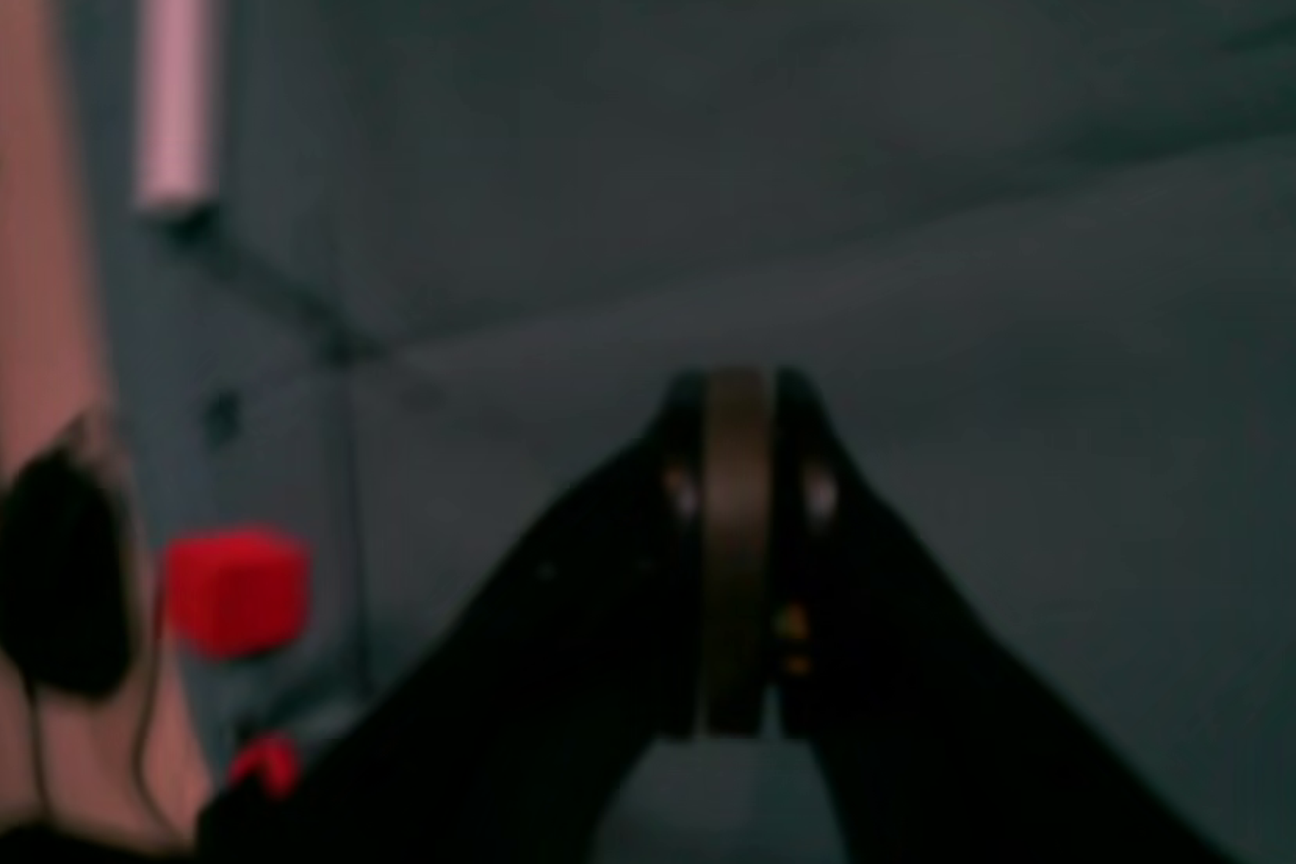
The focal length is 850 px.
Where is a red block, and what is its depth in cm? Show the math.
Position in the image: (237, 573)
Edge pixels: (228, 530), (246, 654)
Apparent span = sqrt((246 - 228)^2 + (654 - 530)^2) = 125 px
Physical span: about 4.1 cm
Distance = focal length * physical span / apparent span = 850 * 4.1 / 125 = 27.9 cm
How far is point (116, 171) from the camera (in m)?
0.310
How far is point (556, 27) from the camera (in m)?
0.197
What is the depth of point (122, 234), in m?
0.315
